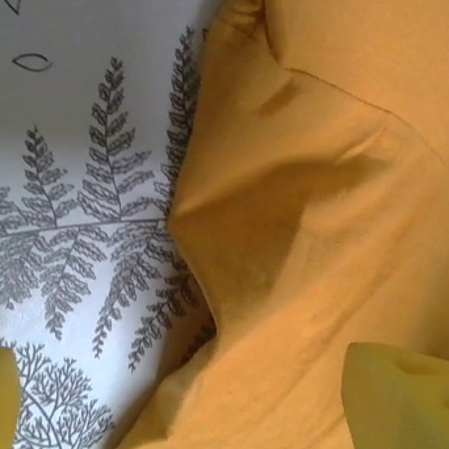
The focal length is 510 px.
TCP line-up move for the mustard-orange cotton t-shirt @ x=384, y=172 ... 0.061 m right / 0.008 m up
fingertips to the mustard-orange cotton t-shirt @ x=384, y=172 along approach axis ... 0.069 m
